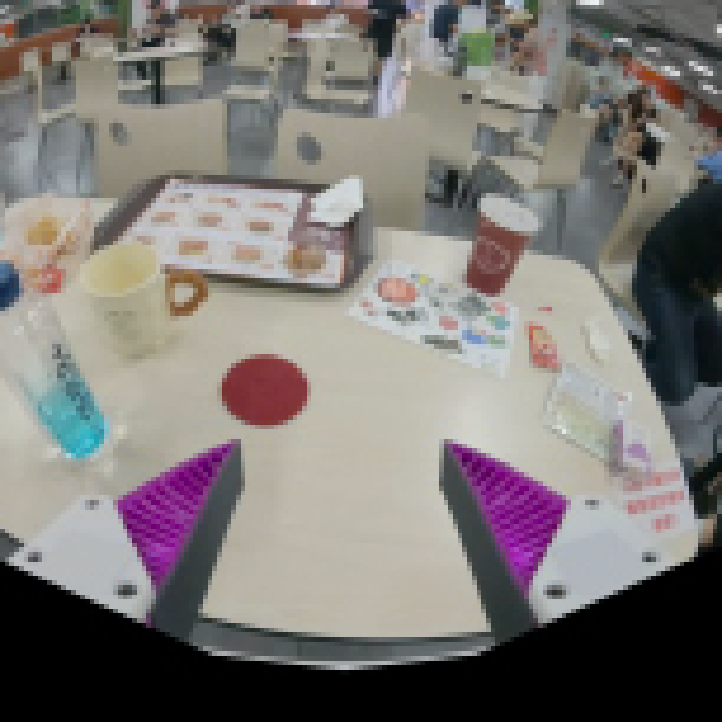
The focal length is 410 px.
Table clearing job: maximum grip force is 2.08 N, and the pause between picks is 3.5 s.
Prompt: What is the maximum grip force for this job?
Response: The maximum grip force is 2.08 N.

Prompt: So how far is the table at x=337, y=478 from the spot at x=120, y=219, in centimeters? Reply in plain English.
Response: Taking depth into account, the table at x=337, y=478 and the spot at x=120, y=219 are 52.2 cm apart.

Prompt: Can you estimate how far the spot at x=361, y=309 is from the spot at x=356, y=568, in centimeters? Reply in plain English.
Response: The spot at x=361, y=309 lies at a distance from the spot at x=356, y=568 of about 31.8 cm.

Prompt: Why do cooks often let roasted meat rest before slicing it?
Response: Resting helps the meat keep more of its juices when it is cut.

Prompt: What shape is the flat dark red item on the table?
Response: Round, like a disc.

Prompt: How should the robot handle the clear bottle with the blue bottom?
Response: Grip it gently around its body and keep it upright so it doesn't tip over or spill.

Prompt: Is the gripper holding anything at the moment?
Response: No, its jaws are open and there is nothing between them.

